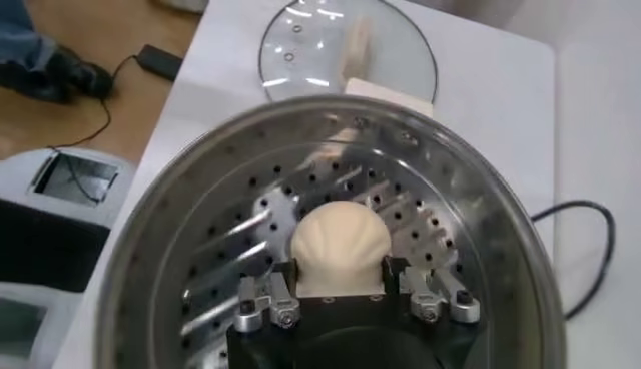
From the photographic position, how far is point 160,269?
243 millimetres

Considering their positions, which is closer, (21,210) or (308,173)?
(308,173)

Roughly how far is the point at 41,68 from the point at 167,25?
494 millimetres

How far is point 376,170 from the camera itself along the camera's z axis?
11.61 inches

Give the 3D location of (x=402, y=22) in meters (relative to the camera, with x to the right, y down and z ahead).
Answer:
(0.127, -0.270, 0.540)

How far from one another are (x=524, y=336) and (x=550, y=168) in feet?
1.12

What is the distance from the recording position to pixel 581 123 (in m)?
0.46

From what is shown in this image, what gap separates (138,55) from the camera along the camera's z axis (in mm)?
1316

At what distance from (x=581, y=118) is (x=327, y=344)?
0.51 metres

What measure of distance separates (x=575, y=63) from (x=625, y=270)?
1.030 ft

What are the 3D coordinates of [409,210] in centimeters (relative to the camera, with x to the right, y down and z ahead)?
(7.4, 1.9, 29.0)

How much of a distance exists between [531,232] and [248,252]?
208mm

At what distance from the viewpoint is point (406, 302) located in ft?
0.52

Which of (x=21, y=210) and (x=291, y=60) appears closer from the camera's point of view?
(x=291, y=60)

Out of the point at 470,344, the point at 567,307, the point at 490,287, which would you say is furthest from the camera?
the point at 567,307

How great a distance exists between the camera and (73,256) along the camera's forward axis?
32.45 inches

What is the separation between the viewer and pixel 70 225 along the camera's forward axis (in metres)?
0.82

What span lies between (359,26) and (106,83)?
48.40 inches

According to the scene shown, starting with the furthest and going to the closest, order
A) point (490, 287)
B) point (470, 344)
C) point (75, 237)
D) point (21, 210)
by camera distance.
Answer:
point (75, 237)
point (21, 210)
point (490, 287)
point (470, 344)

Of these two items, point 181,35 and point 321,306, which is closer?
point 321,306

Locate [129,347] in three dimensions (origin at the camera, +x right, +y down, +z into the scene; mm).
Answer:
(-123, 100, 207)

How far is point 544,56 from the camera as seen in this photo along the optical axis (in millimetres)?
529

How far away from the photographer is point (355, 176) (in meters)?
0.29
